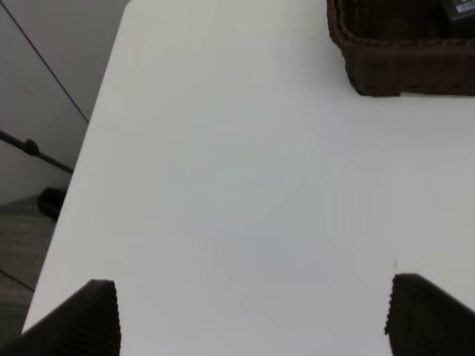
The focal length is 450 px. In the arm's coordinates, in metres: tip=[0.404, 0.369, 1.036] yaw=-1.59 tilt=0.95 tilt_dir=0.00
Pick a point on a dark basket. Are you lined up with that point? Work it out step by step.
Dark basket: at (401, 67)
Where the gripper would land if lowered straight down: below the image
Error right in the image ≈ 0.153 m
Error up in the image ≈ 0.292 m
Image right, in the arm's axes = (cos(yaw), sin(yaw)) = (cos(-1.59), sin(-1.59)) = (-0.019, -1.000)
Image up, in the arm's axes = (-sin(yaw), cos(yaw)) = (1.000, -0.019)
Move = error right * image right + error up * image up = 0.153 * (-0.019, -1.000) + 0.292 * (1.000, -0.019) = (0.289, -0.159) m
New position = tip + move = (0.404, 0.369) + (0.289, -0.159) = (0.693, 0.210) m
Length of the move = sqrt(0.289^2 + (-0.159)^2) = 0.330 m
Lined up (within 0.02 m)? 0.330 >= 0.02, so no
